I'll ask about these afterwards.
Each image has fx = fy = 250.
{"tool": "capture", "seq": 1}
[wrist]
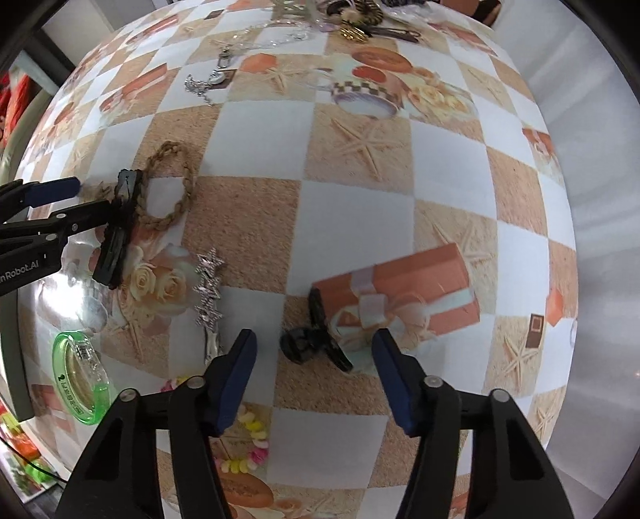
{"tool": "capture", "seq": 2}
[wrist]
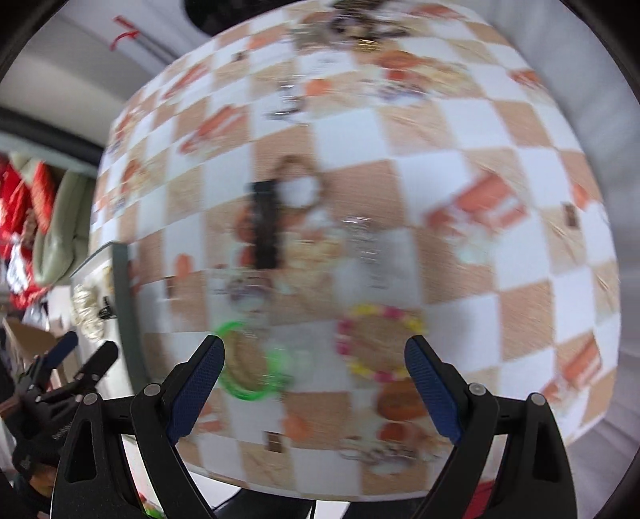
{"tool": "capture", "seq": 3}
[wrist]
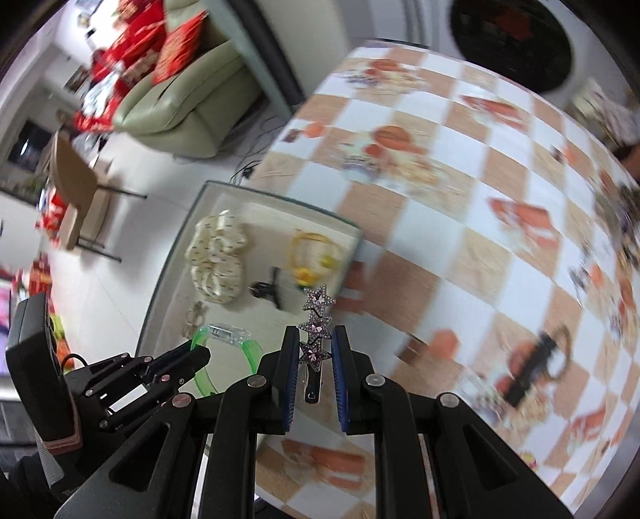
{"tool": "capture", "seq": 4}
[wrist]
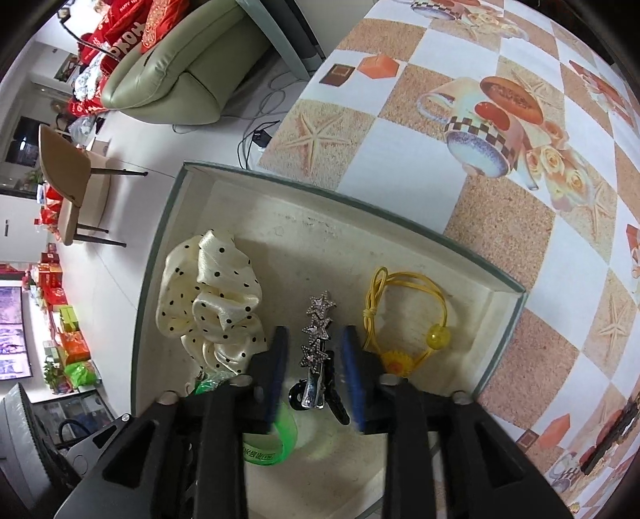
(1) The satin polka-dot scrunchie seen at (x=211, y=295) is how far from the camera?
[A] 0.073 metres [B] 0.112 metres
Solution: B
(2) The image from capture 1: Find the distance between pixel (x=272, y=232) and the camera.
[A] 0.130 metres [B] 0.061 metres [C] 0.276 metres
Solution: A
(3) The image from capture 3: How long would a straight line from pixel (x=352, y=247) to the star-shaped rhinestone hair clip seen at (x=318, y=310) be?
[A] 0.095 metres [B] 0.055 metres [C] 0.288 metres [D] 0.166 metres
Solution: A
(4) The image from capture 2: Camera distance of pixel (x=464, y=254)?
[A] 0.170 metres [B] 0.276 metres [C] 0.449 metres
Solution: A
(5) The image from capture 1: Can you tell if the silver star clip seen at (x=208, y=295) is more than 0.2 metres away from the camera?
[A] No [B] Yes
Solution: A
